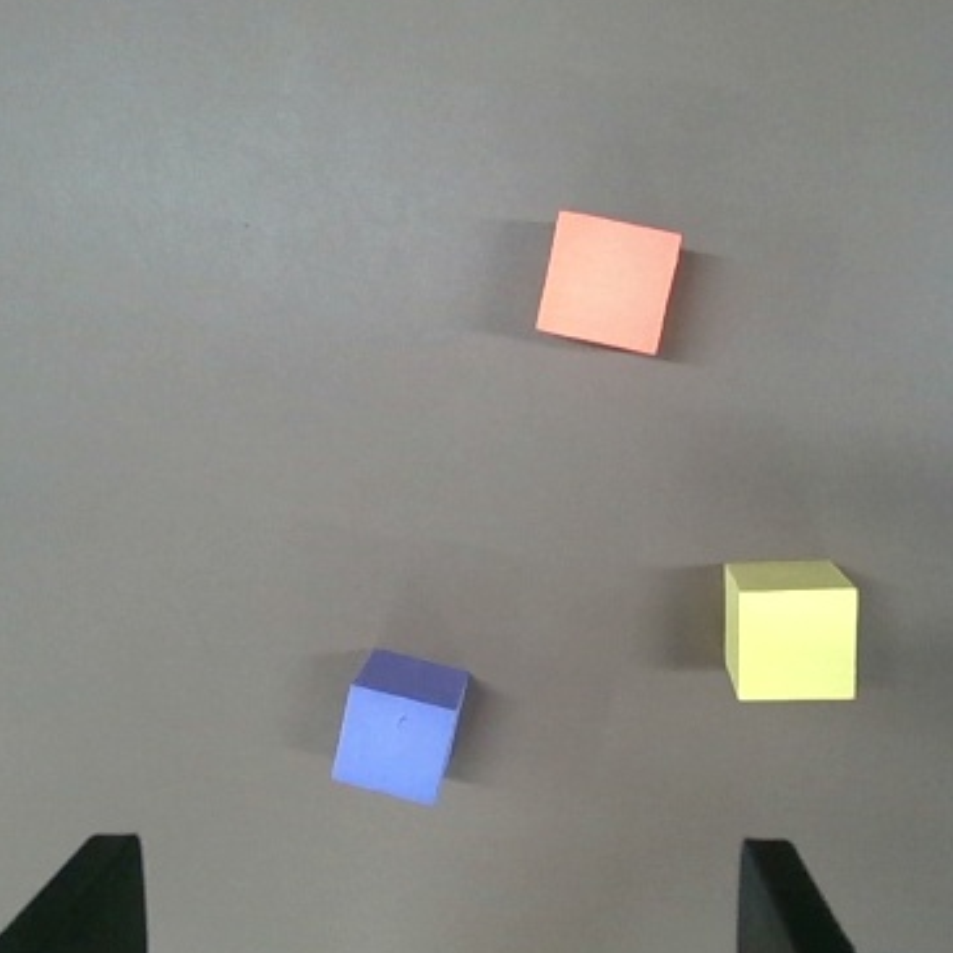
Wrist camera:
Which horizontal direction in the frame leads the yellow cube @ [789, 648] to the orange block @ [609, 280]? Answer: left
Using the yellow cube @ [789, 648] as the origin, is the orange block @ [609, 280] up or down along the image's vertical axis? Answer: up
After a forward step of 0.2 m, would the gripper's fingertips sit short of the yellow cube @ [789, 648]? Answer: yep
